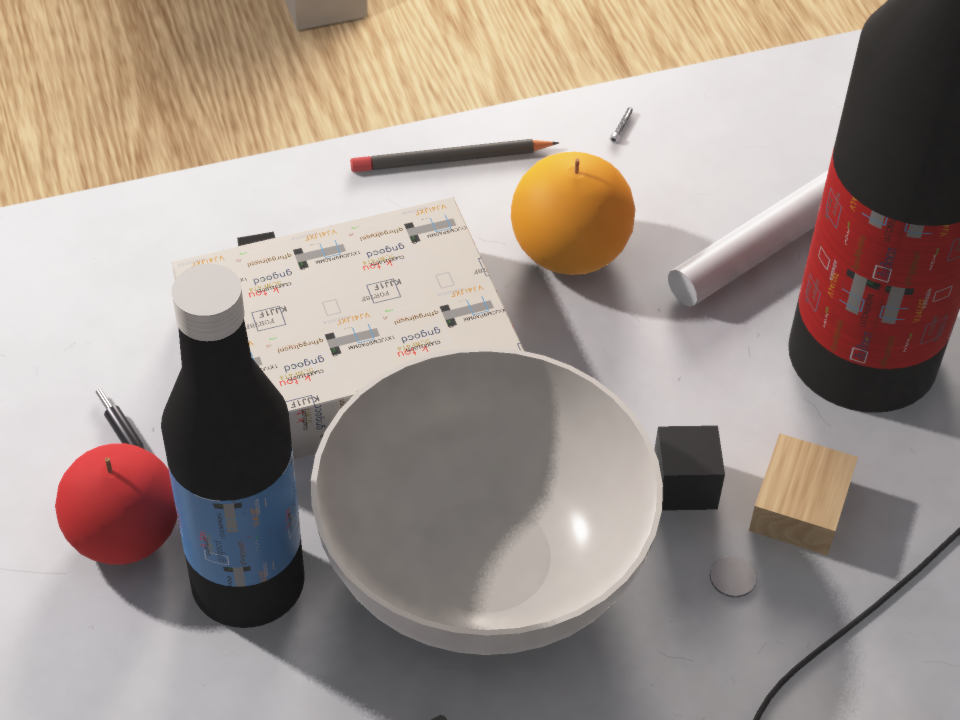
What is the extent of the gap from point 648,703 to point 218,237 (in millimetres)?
402

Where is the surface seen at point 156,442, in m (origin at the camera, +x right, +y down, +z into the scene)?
(-0.181, 0.046, 1.026)

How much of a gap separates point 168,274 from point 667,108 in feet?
1.137

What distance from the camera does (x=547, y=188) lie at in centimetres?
106.8

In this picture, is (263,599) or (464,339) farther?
(464,339)

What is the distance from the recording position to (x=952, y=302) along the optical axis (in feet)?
3.254

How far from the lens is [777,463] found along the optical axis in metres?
0.996

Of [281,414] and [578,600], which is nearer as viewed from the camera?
[281,414]

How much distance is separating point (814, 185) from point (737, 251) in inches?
3.00

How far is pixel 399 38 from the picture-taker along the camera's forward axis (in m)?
2.185

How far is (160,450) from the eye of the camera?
1.023 metres

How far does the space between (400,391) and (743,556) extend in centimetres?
20.4

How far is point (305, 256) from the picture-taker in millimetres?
1058

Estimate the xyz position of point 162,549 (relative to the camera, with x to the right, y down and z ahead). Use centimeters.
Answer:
(-17.0, 10.1, 98.1)

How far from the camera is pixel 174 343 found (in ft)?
3.517

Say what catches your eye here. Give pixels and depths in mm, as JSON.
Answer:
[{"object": "block", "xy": [690, 467], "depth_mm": 982}, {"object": "plug", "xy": [119, 422], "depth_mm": 1023}]

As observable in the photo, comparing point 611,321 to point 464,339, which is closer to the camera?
point 464,339

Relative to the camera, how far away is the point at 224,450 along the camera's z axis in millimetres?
839
